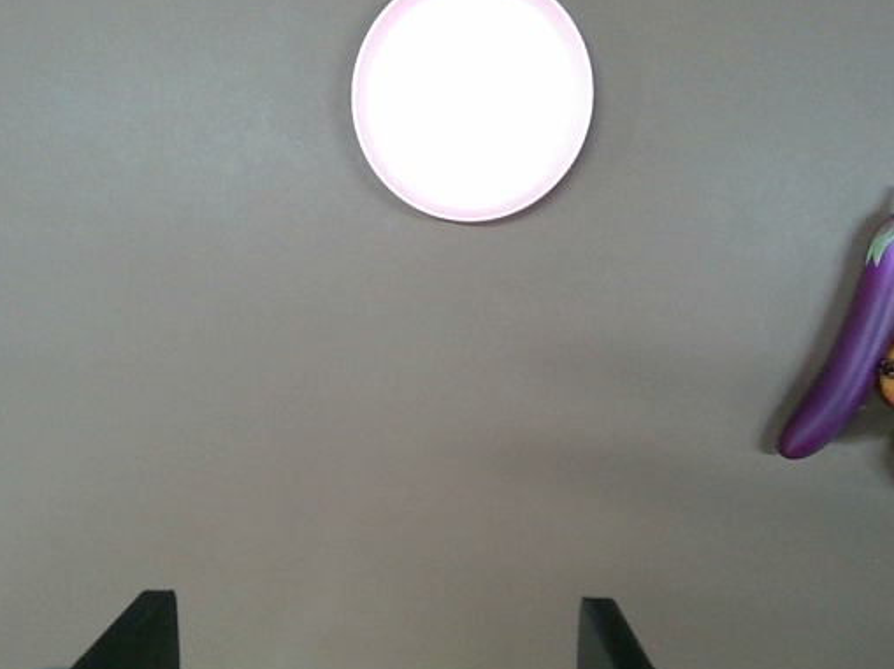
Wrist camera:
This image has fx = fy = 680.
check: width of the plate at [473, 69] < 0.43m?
yep
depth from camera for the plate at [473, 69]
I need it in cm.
I'd say 56.6cm.
